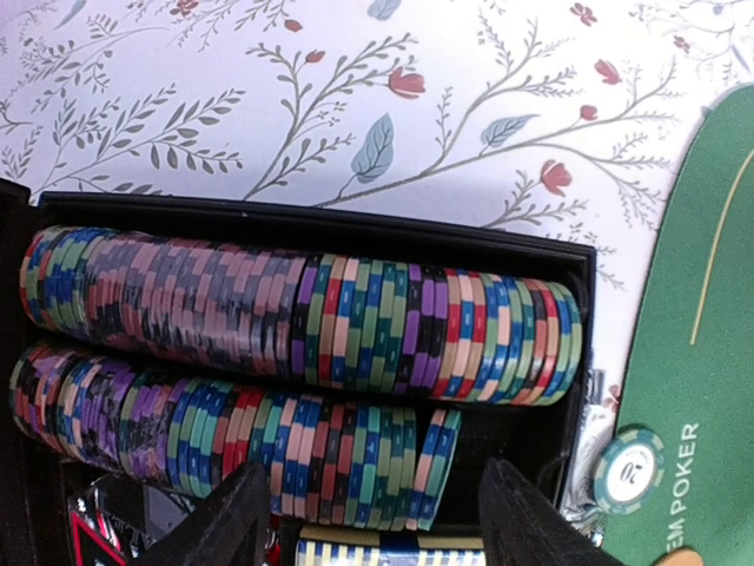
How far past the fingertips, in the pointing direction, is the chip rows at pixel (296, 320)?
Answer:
2.3cm.
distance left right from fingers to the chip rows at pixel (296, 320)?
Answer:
Estimate: 2.0cm left.
